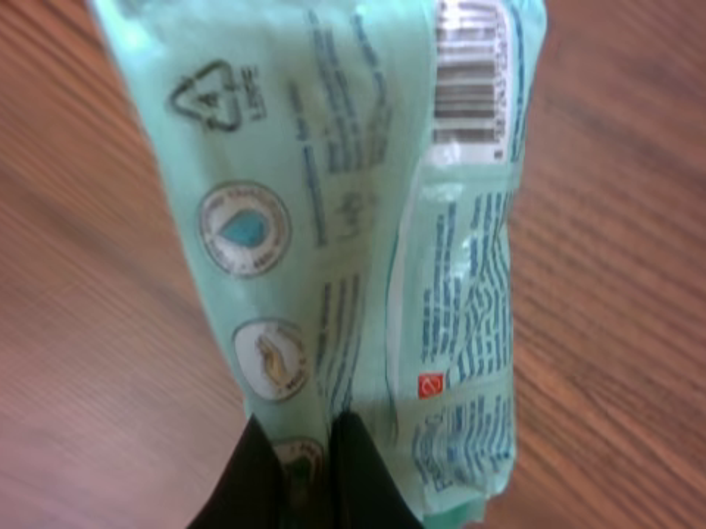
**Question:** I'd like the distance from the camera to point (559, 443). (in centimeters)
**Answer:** About 21.5 cm

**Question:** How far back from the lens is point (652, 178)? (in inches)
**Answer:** About 7.9 in

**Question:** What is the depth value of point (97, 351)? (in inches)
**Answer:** About 8.0 in

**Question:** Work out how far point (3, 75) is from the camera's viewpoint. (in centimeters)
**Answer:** About 18.7 cm

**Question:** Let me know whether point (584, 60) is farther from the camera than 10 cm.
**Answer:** Yes

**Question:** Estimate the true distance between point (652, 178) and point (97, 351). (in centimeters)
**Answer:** About 24.7 cm

